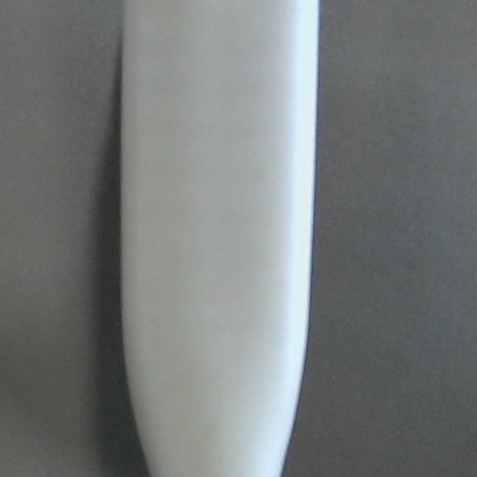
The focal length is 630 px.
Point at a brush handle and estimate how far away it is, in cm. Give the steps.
Location: (221, 38)
Edges: (124, 286), (308, 291)
Size in pixels = sqrt((308 - 124)^2 + (291 - 286)^2) = 184 px
Physical size ≈ 4.7 cm
Distance = focal length * physical size / size in pixels = 630 * 4.7 / 184 = 16.1 cm
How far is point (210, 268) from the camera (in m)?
0.152
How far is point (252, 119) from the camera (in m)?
0.154
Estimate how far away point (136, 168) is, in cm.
16.2
